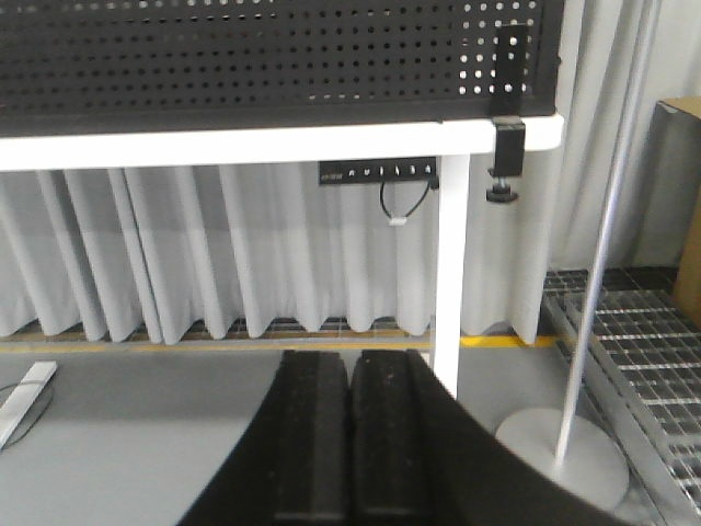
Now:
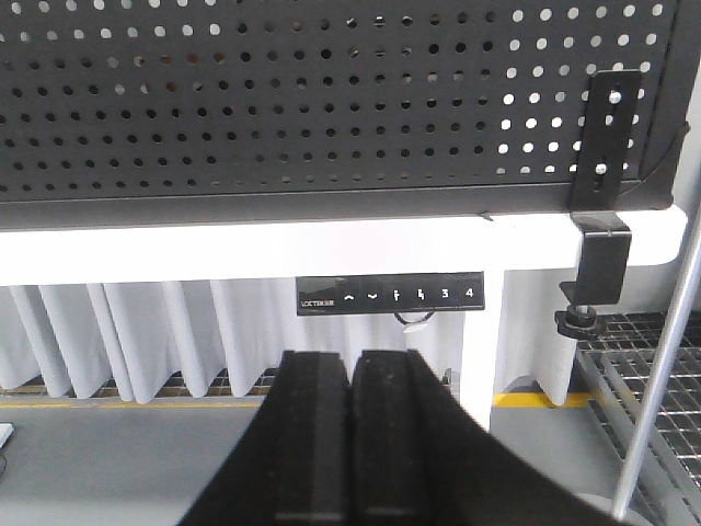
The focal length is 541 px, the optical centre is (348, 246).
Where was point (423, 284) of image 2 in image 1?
[398, 164]
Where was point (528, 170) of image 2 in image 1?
[463, 89]
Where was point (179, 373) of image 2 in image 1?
[201, 320]
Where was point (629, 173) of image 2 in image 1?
[526, 92]
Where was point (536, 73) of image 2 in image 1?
[465, 26]
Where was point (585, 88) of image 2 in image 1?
[495, 35]
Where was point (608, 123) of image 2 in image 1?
[510, 58]
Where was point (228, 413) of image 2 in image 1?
[244, 355]
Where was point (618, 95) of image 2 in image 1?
[515, 40]
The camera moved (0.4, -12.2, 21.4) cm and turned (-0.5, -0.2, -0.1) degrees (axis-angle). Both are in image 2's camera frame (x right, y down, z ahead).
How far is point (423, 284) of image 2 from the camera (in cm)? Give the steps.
In image 1: (398, 164)
Lens distortion: small
Without the rotation = (398, 164) rotated by (0.5, 0.2, 0.1) degrees = (400, 159)
Parallax in y = 159 − 284 = -125 px
Pixels from centre = 159 − 246 = -87 px
Depth = (focal length × move down − pixels from centre × move ahead) ÷ parallax = (541 × (-12.2) − (-87) × 21.4) ÷ (-125) = (-6600.2 − (-1861.8)) ÷ (-125) = -4738.4 ÷ (-125) = 37.9 cm
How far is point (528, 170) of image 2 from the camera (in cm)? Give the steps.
In image 1: (463, 89)
Lens distortion: small
Without the rotation = (463, 89) rotated by (0.5, 0.2, 0.1) degrees = (466, 84)
Parallax in y = 84 − 170 = -86 px
Pixels from centre = 84 − 246 = -162 px
Depth = (focal length × move down − pixels from centre × move ahead) ÷ parallax = (541 × (-12.2) − (-162) × 21.4) ÷ (-86) = (-6600.2 − (-3466.8)) ÷ (-86) = -3133.4 ÷ (-86) = 36.4 cm
